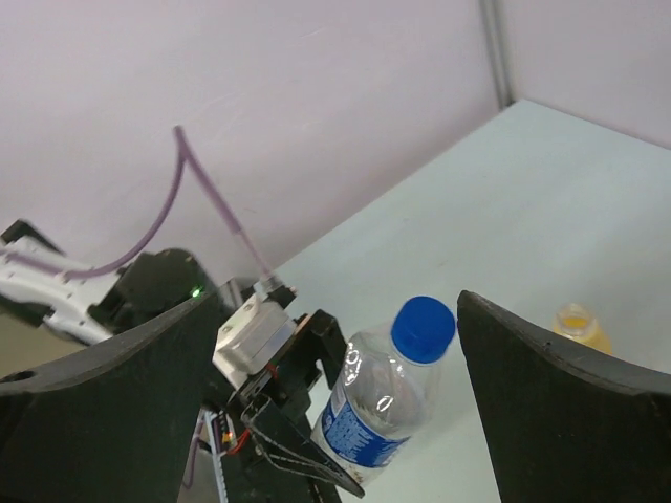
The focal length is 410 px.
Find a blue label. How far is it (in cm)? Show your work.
Location: (354, 442)
Edge pixels: (323, 414), (390, 458)
Span in pixels = sqrt((390 - 323)^2 + (458 - 414)^2) = 80 px
Actual span ≈ 5.9 cm
Distance = focal length * actual span / span in pixels = 410 * 5.9 / 80 = 30.2 cm
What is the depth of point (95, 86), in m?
0.616
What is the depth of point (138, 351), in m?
0.092
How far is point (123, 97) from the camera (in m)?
0.639
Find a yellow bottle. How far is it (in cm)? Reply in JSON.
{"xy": [577, 324], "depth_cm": 32.0}
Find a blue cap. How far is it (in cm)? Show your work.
Location: (423, 329)
Edge pixels: (407, 357), (439, 300)
Span in pixels = sqrt((439 - 407)^2 + (357 - 300)^2) = 65 px
Actual span ≈ 3.3 cm
Distance = focal length * actual span / span in pixels = 410 * 3.3 / 65 = 20.8 cm
